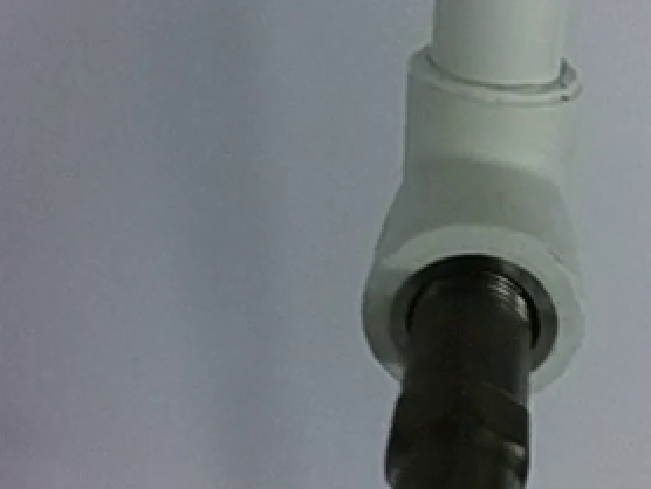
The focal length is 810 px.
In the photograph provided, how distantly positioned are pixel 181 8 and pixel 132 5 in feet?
0.117

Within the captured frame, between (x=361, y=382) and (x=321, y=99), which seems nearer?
(x=321, y=99)

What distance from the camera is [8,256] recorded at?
1.925ft

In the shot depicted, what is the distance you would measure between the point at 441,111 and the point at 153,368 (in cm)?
49.5

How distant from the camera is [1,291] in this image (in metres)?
0.597

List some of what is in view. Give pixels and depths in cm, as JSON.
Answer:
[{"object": "white tee fitting", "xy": [474, 186], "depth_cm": 13.6}]

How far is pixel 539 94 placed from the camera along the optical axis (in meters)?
0.137

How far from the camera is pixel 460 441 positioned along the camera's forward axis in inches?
4.02

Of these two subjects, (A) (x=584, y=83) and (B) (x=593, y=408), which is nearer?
(A) (x=584, y=83)

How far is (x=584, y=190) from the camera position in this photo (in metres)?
0.514

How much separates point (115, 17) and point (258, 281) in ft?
0.682

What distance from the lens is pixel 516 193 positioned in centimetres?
13.6

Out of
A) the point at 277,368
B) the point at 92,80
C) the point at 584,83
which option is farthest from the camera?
the point at 277,368

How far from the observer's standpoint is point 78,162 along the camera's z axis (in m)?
0.557

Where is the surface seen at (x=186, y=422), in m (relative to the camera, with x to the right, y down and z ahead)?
(-0.109, 0.137, 0.609)

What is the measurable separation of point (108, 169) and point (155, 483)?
0.845ft

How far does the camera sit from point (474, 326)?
0.123 meters

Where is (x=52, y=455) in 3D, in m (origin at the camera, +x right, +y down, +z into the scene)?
(-0.231, 0.176, 0.637)
